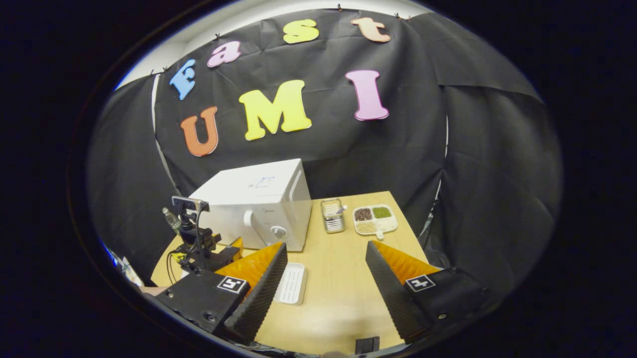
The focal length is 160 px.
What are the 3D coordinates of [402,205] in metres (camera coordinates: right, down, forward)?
(0.521, 0.160, 0.912)

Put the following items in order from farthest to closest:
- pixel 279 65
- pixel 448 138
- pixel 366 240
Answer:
pixel 448 138
pixel 279 65
pixel 366 240

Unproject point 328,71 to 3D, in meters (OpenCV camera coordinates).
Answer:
(0.039, -0.630, 0.610)

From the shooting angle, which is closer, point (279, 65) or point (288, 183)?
point (288, 183)

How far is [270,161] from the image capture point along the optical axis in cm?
83.1

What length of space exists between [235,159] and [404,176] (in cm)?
97.9

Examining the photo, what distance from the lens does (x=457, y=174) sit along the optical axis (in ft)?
2.180

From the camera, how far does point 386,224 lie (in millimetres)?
530

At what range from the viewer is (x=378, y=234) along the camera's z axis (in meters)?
0.492

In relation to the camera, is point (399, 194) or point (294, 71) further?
point (399, 194)

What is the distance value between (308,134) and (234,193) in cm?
49.0

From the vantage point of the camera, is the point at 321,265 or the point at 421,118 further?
the point at 421,118

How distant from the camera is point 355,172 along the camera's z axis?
0.818 m

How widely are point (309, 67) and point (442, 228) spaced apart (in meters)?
1.434

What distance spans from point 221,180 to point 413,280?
0.692m

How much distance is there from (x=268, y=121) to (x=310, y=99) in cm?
25.3

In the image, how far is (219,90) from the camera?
24.24 inches

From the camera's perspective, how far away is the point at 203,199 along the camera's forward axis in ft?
1.392

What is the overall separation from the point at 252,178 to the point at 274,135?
0.356 metres

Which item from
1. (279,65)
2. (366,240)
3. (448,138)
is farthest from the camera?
(448,138)

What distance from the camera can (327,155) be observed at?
78.3 cm

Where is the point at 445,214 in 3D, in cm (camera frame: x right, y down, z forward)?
(85.6, 24.6, 82.5)

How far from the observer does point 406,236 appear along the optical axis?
1.531 ft
